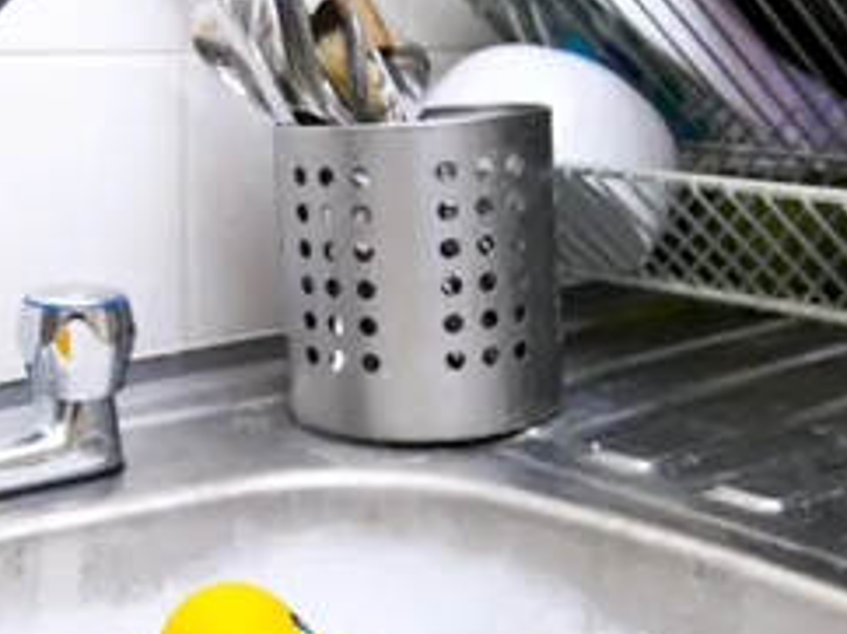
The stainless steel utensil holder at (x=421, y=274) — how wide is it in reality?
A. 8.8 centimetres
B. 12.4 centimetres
B.
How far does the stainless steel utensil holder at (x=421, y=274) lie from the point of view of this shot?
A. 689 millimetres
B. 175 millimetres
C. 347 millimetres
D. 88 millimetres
A.
